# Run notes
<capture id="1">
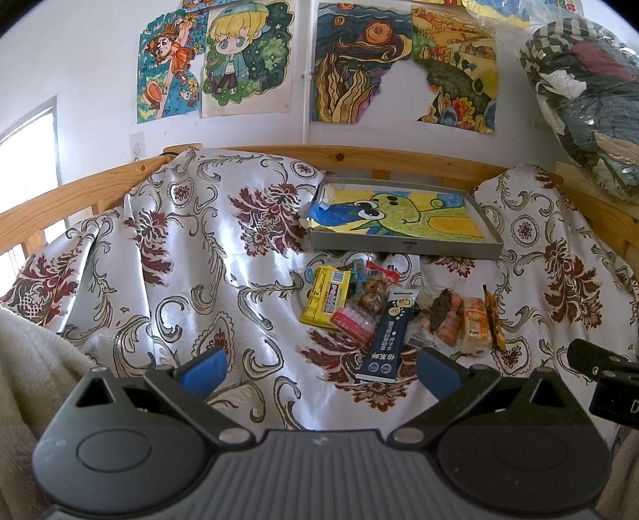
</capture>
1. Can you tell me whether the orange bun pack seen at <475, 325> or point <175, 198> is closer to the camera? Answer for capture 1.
the orange bun pack seen at <475, 325>
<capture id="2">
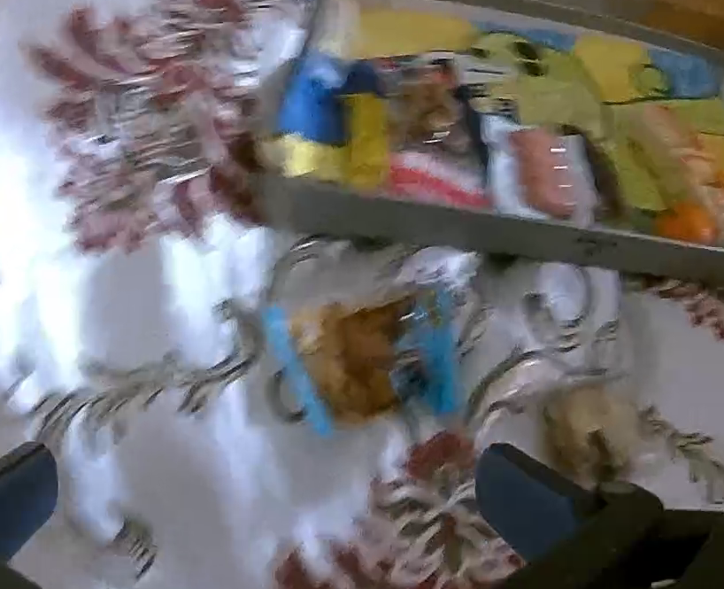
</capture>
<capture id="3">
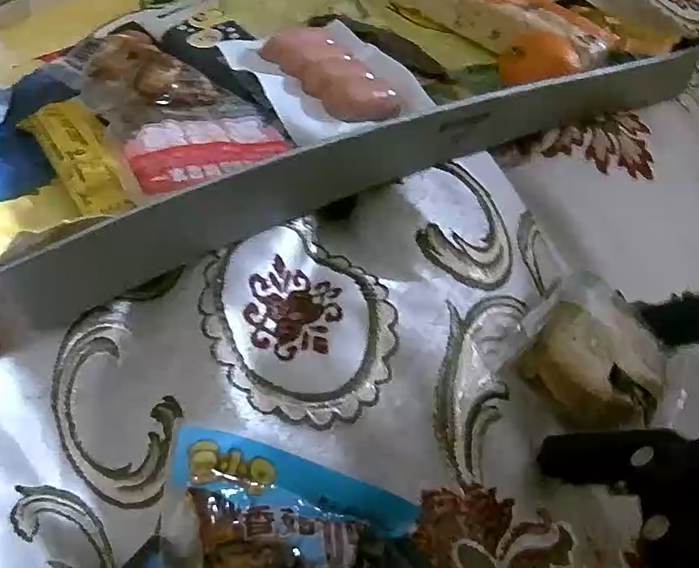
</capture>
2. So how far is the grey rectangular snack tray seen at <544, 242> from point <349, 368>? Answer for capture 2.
roughly 12.8 cm
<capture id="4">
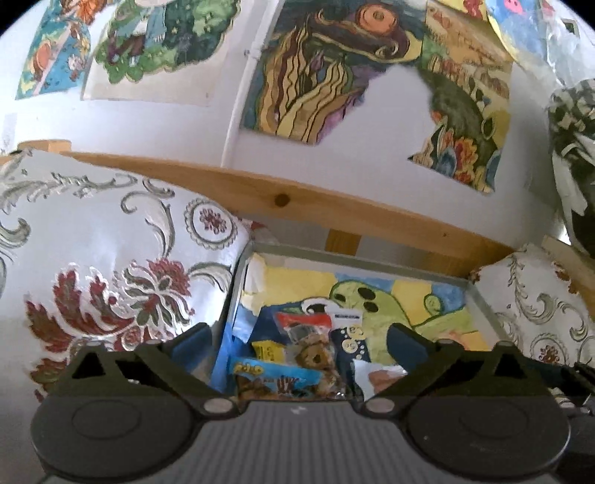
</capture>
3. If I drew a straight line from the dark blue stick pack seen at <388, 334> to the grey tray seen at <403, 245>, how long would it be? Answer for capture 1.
roughly 18.1 cm
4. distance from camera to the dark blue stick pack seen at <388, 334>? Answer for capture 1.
roughly 36.5 cm
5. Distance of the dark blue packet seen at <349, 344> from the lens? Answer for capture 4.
roughly 26.7 cm
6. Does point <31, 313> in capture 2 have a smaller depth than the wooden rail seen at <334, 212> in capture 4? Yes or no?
yes
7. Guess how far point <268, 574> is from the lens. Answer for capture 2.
roughly 23.1 cm
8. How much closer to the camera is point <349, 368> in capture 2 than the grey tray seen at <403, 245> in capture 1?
17.4 cm
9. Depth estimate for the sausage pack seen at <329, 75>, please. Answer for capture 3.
roughly 23.1 cm
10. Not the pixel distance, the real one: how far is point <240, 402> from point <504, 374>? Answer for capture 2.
roughly 13.0 cm
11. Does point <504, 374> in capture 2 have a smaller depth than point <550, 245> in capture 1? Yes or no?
yes
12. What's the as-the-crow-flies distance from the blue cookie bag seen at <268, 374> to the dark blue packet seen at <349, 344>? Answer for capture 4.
roughly 10.3 cm
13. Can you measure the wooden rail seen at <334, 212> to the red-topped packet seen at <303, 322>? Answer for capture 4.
roughly 19.1 cm
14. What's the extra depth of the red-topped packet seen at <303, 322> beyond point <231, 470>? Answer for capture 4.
roughly 22.7 cm
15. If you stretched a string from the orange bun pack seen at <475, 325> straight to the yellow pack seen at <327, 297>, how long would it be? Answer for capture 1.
roughly 20.5 cm
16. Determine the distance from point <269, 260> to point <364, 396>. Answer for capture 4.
roughly 20.5 cm
